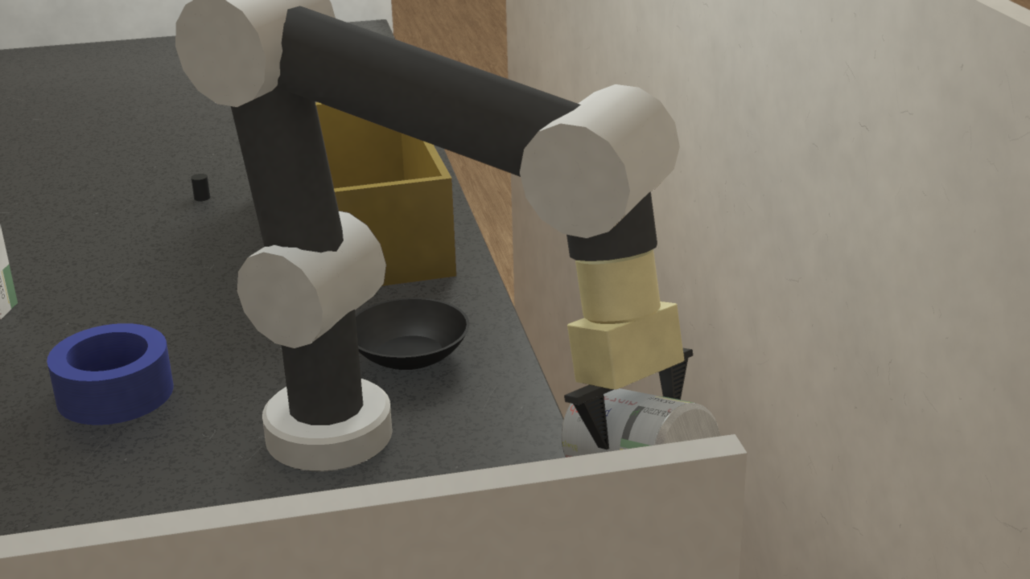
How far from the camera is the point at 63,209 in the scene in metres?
1.69

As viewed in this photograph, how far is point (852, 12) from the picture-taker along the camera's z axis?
3.476 ft

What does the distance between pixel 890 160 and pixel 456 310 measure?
0.50 meters

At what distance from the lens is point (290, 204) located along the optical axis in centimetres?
106.9

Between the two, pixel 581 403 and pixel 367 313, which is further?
pixel 367 313

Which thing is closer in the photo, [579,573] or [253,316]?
[579,573]

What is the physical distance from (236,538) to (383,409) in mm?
468

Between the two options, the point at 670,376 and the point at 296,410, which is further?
the point at 296,410

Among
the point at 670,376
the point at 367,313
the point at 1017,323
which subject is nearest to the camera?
the point at 1017,323

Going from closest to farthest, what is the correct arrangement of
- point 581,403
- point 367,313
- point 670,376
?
1. point 581,403
2. point 670,376
3. point 367,313

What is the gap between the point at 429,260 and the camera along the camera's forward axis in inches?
58.18

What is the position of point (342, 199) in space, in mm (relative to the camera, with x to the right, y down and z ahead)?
(-186, -97, 1420)

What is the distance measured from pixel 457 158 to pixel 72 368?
288.9 centimetres

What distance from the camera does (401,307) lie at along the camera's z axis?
137.4 centimetres

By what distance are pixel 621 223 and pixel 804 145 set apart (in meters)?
0.30

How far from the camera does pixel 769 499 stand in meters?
1.38

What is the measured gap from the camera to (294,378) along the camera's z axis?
1.15m

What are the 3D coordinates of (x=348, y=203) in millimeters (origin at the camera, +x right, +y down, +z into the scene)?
(-179, -92, 1424)

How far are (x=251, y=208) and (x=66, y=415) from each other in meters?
0.50

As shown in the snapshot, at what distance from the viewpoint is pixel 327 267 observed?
108.8 centimetres

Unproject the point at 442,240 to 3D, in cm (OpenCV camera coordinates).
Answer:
(-8.1, -5.4, 147.1)

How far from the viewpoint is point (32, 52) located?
2322 mm

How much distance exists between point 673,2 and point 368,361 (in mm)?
549
